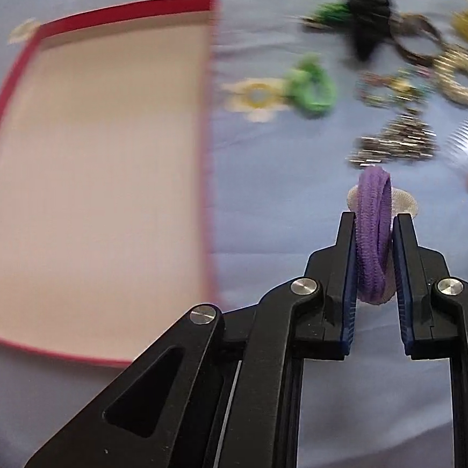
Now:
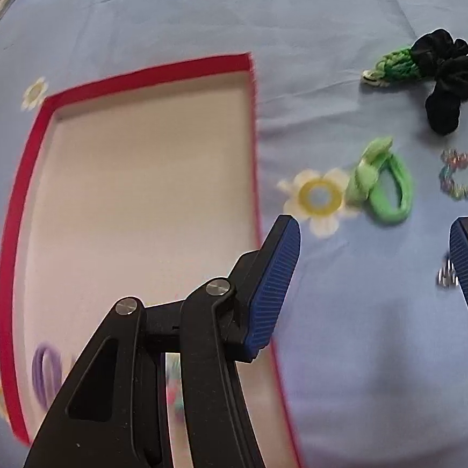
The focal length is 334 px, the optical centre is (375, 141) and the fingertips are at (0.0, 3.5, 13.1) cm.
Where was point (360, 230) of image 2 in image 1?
[287, 118]
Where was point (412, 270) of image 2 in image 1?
[328, 152]
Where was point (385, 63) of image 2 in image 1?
[324, 10]
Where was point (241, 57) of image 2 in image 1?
out of view
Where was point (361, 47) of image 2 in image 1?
[306, 1]
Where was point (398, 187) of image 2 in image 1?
[322, 94]
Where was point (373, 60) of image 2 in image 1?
[315, 9]
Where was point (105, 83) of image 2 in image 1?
[90, 15]
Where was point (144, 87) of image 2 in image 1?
[122, 21]
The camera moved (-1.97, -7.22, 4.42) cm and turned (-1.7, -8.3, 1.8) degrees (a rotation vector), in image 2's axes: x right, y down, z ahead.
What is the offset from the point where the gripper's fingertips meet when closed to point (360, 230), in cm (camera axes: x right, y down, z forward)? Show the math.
In image 1: (287, 118)
Lens distortion: small
Without the rotation = (287, 118) rotated by (1.7, 8.3, -1.8) degrees = (336, 111)
Disparity in y = 111 - 230 = -119 px
Pixels from centre = 111 - 141 = -30 px
Depth = (focal length × move down - pixels from centre × move ahead) / disparity = (334 × (-7.22) - (-30) × 4.42) / (-119) = (-2411.48 - (-132.6)) / (-119) = -2278.88 / (-119) = 19.2 cm
Right of the camera = (x - centre x) × depth / focal length = (360 - 375) × 19.2 / 334 = -0.9 cm
Down from the camera = (y - centre y) × depth / focal length = (230 - 141) × 19.2 / 334 = 5.1 cm
From the fingertips = (right, down, depth) - fingertips = (-0.9, 5.1, 19.2) - (0.0, 3.5, 13.1) = (-0.9, 1.6, 6.1) cm
Would the fingertips close on that exact spot? no
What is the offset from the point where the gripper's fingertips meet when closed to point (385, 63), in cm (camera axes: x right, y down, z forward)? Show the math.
In image 1: (324, 10)
Lens distortion: too large to triangulate
Estimated depth ≈ 25.2 cm
Right of the camera = (x - centre x) × depth / focal length = (385 - 375) × 25.2 / 334 = 0.8 cm
Down from the camera = (y - centre y) × depth / focal length = (63 - 141) × 25.2 / 334 = -5.9 cm
From the fingertips = (right, down, depth) - fingertips = (0.8, -5.9, 25.2) - (0.0, 3.5, 13.1) = (0.8, -9.4, 12.1) cm
Would the fingertips close on that exact spot? no
